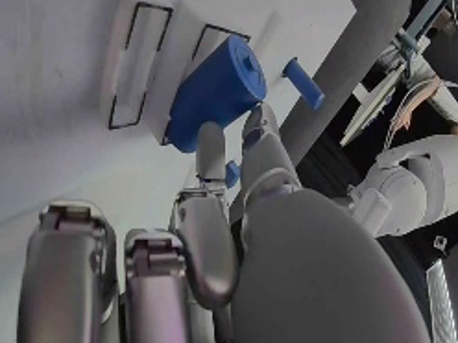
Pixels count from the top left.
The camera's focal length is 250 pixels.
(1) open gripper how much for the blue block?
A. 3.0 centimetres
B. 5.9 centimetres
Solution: A
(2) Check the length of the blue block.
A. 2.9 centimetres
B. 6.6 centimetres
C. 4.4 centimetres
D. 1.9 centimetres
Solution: B
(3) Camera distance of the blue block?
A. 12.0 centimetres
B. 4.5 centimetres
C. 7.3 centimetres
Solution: A
